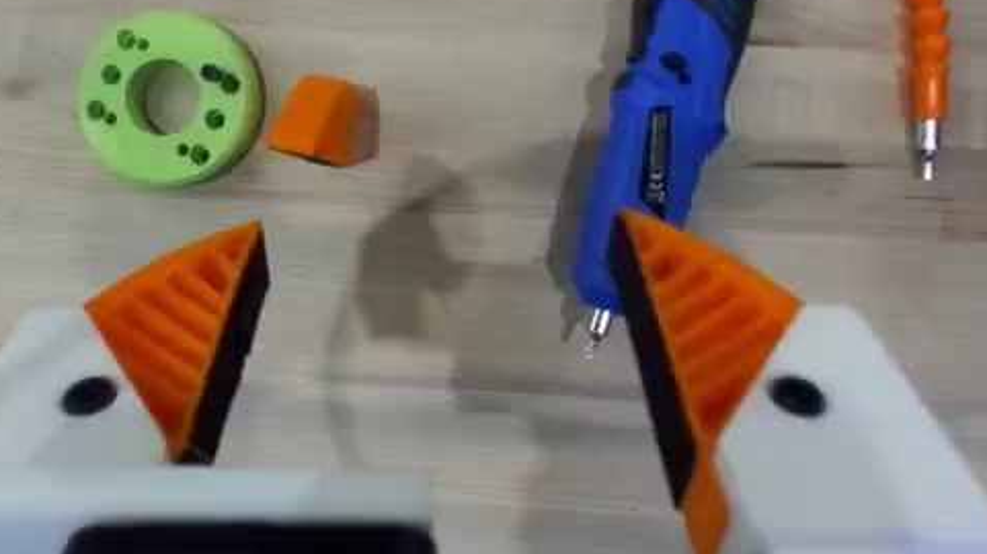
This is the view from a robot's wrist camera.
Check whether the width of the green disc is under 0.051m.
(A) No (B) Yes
A
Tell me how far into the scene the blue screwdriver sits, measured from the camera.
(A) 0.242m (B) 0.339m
B
